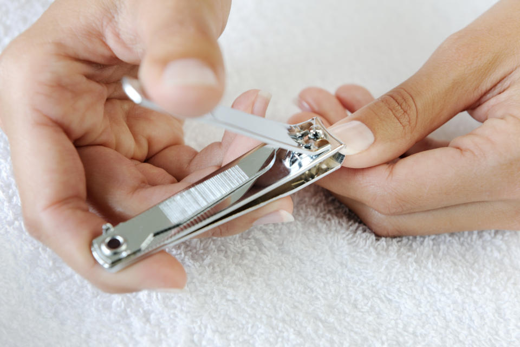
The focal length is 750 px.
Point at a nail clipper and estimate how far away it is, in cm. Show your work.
Position in the image: (225, 184)
Edges: (93, 251), (327, 132)
Apparent size = √((327 − 93)² + (251 − 132)²) = 263 px
True size ≈ 7.6 cm
Distance = focal length × true size ÷ apparent size = 750 × 7.6 ÷ 263 = 21.7 cm
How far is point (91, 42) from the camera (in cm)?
23.0
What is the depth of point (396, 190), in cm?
25.2
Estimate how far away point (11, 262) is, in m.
0.230
